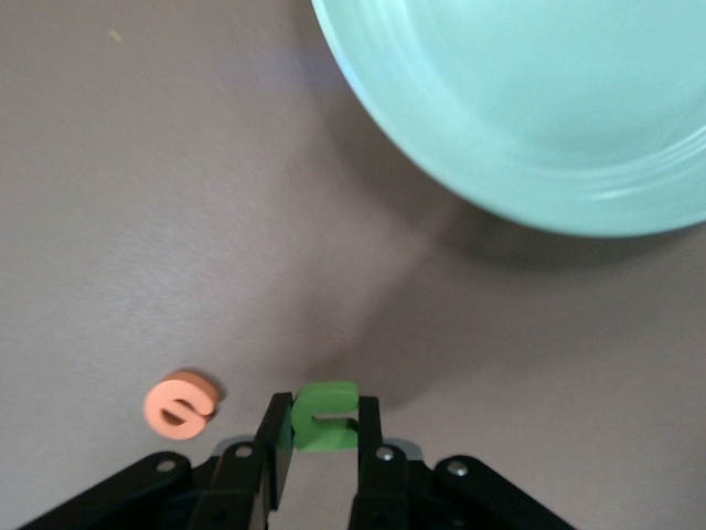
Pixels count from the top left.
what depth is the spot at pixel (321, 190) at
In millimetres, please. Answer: 161mm from the camera.
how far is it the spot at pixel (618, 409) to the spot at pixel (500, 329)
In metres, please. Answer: Just about 0.064m.
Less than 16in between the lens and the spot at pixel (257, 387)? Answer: yes
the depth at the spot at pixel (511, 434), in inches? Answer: Estimated at 7.1in.
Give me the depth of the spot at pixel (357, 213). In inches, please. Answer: It's 6.4in away.
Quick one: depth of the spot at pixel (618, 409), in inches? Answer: Somewhere near 7.0in.
